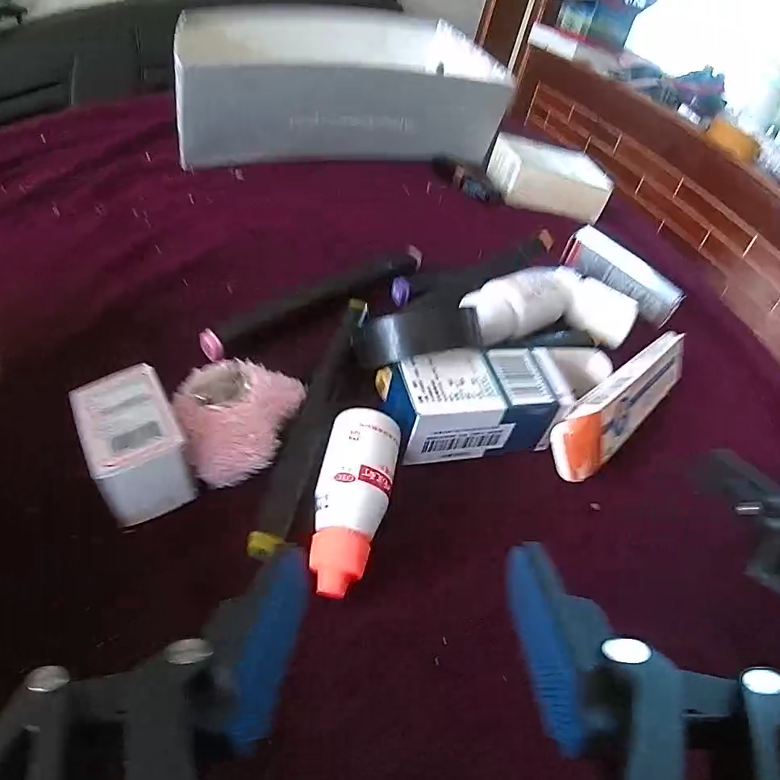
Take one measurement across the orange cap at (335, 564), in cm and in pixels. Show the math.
Physical span ≈ 2.5 cm
Edges: (328, 597), (345, 527)
Apparent span = √((345 − 328)² + (597 − 527)²) = 72 px
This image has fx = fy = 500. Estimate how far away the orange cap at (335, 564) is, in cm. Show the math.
Depth = focal length × physical span ÷ apparent span = 500 × 2.5 ÷ 72 = 17.4 cm
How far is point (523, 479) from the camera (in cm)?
22.0
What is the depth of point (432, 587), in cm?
18.1
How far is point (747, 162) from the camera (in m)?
0.656
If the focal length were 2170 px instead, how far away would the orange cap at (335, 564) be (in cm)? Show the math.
Depth = focal length × physical span ÷ apparent span = 2170 × 2.5 ÷ 72 = 75.3 cm
